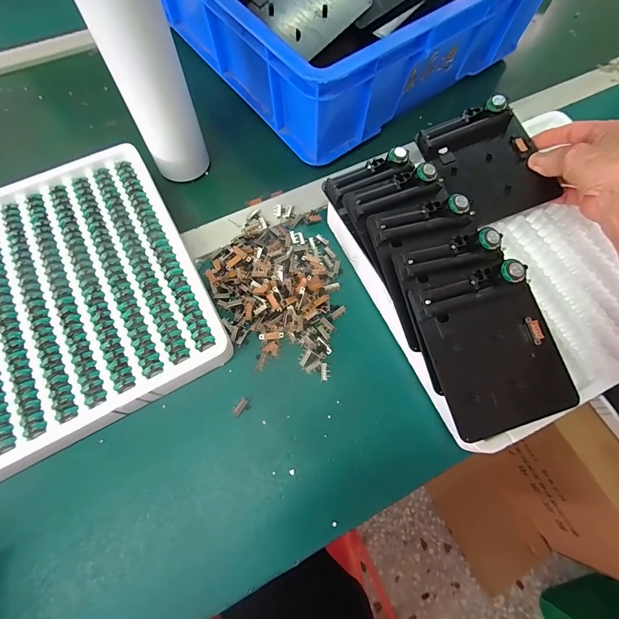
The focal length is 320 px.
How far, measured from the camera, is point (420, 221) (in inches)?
11.74

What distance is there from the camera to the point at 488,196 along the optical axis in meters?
0.346

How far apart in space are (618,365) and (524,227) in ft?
0.521

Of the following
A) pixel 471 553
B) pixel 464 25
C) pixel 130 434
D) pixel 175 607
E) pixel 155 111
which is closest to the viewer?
pixel 175 607

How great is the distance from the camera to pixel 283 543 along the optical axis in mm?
259

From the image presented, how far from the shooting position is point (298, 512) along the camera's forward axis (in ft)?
0.877

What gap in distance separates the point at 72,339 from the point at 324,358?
0.233 meters

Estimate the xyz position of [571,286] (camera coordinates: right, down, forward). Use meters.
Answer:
(0.264, -0.023, 0.323)

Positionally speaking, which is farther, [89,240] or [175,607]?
[89,240]

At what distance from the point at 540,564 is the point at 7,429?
122.1 centimetres

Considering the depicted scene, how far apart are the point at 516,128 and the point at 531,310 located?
21.8 centimetres

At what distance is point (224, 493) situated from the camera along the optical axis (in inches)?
10.63

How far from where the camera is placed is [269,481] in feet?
0.902

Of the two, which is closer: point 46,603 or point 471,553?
point 46,603

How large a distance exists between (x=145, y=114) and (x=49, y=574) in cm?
41.5

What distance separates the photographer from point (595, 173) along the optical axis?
0.270 m

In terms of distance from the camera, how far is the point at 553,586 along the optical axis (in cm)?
86.6

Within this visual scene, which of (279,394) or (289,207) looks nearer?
(279,394)

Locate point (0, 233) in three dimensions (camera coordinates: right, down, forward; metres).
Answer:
(-0.324, -0.079, 0.336)

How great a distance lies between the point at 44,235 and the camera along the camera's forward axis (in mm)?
334

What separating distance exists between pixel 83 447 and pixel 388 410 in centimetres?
27.6

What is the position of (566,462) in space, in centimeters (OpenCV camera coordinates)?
(52.1, 31.0, 65.0)

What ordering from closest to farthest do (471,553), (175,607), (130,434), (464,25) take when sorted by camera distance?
(175,607) → (130,434) → (464,25) → (471,553)
